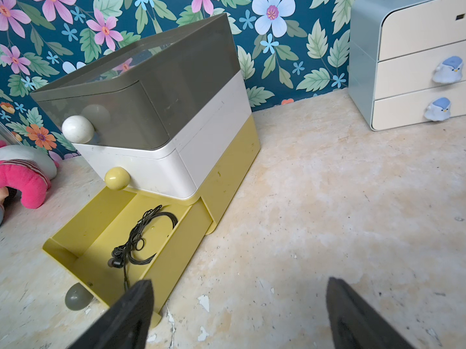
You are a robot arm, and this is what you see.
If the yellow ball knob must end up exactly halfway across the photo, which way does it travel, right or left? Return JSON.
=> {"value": "right"}
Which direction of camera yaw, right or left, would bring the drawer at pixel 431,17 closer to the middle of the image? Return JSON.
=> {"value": "right"}
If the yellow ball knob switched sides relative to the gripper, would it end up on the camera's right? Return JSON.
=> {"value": "yes"}
